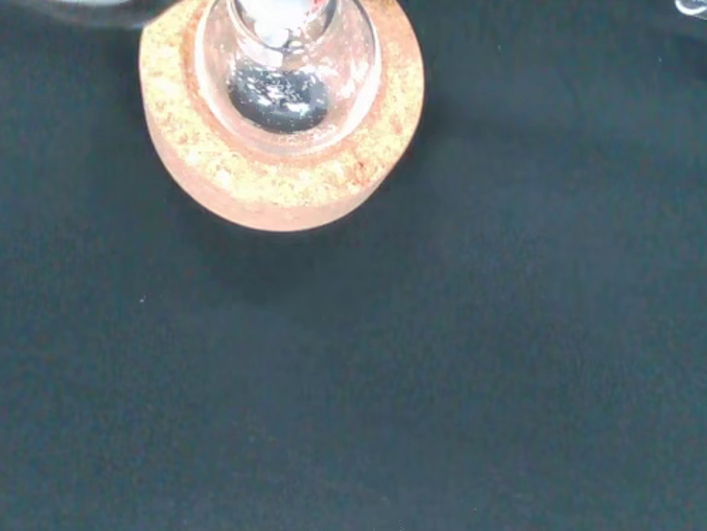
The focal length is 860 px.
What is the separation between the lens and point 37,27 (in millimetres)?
260

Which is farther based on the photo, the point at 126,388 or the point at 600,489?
the point at 600,489

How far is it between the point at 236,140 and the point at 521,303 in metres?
0.103

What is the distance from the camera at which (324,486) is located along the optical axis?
0.250 meters

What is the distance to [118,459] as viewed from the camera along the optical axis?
0.240 meters

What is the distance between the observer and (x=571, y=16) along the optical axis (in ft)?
0.977

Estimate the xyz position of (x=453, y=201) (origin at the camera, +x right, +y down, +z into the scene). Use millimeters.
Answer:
(32, -20, 276)

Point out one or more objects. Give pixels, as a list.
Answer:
- small clear round-bottom flask (287, 64)
- cork ring (280, 152)

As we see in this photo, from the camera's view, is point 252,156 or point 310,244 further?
point 310,244

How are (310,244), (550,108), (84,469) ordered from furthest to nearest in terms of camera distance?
(550,108), (310,244), (84,469)

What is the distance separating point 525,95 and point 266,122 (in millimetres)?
96

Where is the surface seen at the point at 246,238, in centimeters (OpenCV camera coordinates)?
(-3.2, -0.8, 26.0)

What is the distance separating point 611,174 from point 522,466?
102 mm

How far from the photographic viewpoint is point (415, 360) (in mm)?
263

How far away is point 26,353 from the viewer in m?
0.241

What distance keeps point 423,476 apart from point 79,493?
0.319 feet

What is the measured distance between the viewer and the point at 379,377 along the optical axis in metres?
0.260

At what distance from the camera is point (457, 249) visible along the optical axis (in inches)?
10.74
